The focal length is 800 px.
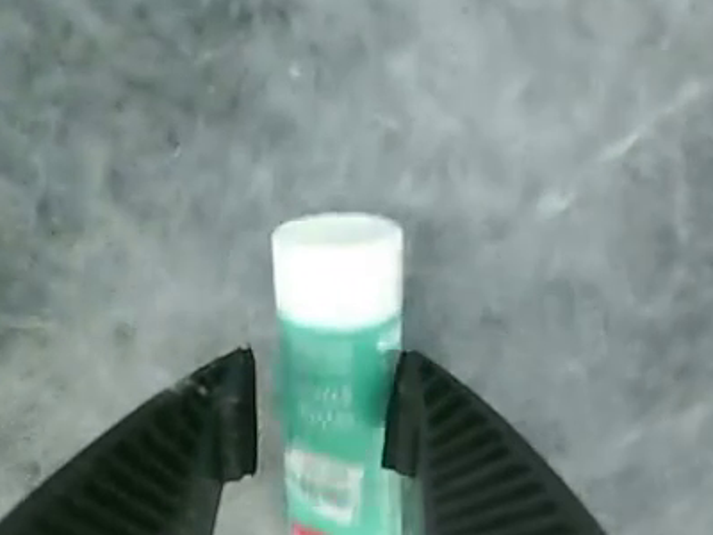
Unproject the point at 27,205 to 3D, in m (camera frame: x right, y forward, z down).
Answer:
(-0.051, 0.124, -0.010)

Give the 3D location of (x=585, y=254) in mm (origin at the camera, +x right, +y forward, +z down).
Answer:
(38, 134, -2)

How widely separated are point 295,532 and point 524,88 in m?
0.082

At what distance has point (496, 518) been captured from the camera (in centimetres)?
9.7

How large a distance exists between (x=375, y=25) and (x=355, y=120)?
0.014m

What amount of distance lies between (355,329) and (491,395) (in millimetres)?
38

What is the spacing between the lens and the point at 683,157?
0.426 feet

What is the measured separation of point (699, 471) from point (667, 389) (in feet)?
0.062

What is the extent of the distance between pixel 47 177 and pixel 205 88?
29 millimetres

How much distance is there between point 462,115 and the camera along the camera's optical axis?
0.408ft

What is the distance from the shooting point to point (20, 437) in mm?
137

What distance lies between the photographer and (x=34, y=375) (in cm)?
13.4

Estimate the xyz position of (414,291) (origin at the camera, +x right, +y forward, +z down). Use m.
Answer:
(0.010, 0.134, 0.004)

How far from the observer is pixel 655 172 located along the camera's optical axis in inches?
5.13

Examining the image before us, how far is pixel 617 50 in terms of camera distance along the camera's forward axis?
123 millimetres

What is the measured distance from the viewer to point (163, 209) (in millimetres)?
126

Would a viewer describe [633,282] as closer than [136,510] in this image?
No

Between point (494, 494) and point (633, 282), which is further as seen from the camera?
point (633, 282)

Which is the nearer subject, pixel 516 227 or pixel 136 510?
pixel 136 510

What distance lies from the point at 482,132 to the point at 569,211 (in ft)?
0.065

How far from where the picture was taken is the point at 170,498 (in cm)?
9.9
